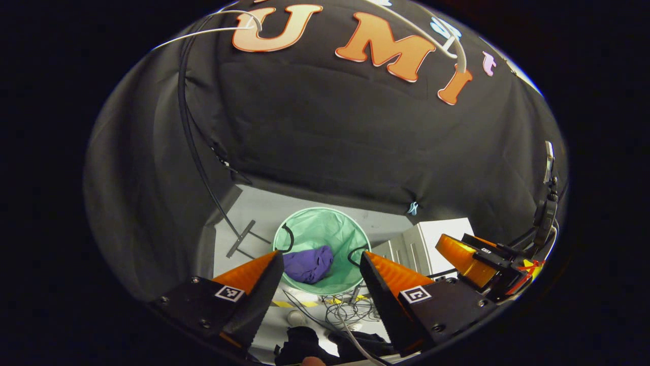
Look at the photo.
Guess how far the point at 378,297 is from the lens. The point at 378,297 has a depth from the camera of 0.088 m.
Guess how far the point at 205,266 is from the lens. The point at 205,266 has a depth from the camera of 0.645 m.
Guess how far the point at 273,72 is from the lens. The point at 273,72 has a depth from the camera of 0.460 m.
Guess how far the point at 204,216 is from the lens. The point at 204,216 has a depth from the camera of 0.795 m.
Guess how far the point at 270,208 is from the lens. The point at 270,208 has a depth from the camera of 1.052 m.
